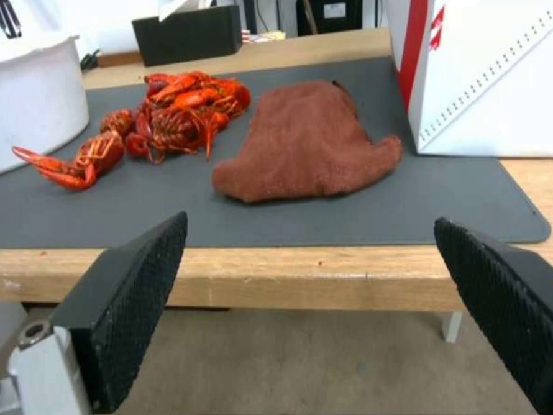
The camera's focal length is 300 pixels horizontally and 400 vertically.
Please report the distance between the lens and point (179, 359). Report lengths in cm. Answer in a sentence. It's 113.0 cm away.
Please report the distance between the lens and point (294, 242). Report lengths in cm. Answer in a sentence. It's 21.6 cm away.
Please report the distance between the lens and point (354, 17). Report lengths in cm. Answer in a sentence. It's 265.0 cm away.
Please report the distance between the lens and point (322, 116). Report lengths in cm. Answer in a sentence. It's 28.9 cm away.
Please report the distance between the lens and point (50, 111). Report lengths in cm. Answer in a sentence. It's 38.6 cm away.
